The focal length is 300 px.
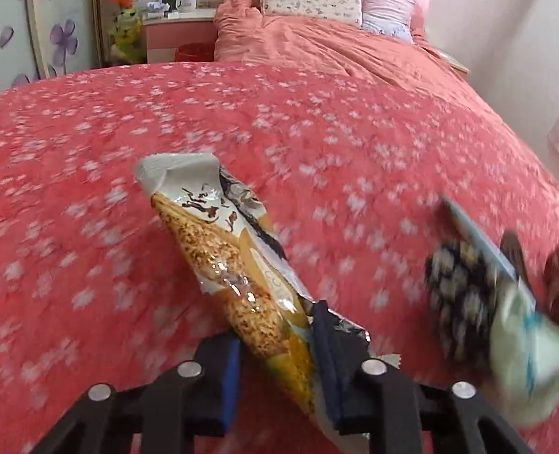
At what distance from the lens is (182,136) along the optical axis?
203 mm

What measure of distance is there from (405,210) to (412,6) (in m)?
2.313

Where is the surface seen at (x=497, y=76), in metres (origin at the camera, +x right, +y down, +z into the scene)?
(2.106, -1.508, 2.079)

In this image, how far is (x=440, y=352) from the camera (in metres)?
0.132

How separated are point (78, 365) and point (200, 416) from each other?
0.082 m

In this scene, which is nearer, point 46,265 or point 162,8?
point 46,265

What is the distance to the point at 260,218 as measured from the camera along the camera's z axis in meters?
0.135

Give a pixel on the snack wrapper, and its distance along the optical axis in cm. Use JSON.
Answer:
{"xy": [229, 273], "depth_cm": 10.6}

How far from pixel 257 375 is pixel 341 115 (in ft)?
0.752

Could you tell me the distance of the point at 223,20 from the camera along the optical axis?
4.112 feet

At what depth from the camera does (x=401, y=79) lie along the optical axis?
1.128 meters

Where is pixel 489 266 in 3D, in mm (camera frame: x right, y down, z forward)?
(97, 17, 114)

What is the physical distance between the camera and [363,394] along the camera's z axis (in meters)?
0.068

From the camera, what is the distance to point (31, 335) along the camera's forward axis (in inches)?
3.94

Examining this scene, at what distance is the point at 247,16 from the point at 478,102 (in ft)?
4.207

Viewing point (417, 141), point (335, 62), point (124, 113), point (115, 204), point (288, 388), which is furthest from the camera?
point (335, 62)

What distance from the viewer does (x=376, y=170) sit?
215 millimetres

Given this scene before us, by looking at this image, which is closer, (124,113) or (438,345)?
(438,345)
